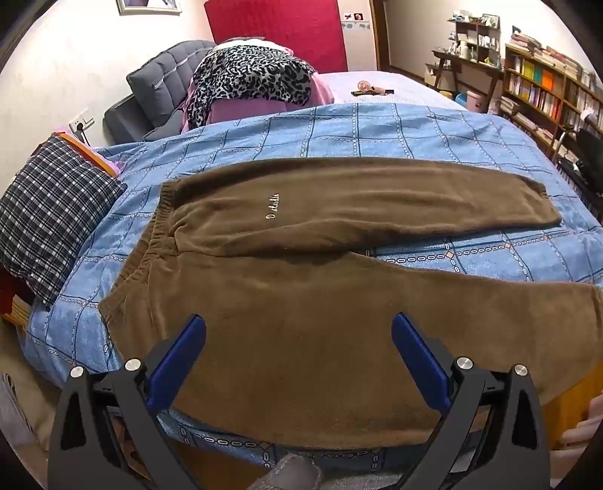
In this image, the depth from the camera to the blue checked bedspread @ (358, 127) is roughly 561mm.
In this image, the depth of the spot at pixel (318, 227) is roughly 333mm.
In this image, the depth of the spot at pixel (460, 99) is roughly 2014mm.
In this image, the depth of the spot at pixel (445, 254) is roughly 297mm.
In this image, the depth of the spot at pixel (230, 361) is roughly 223mm.
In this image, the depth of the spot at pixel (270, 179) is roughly 451mm.
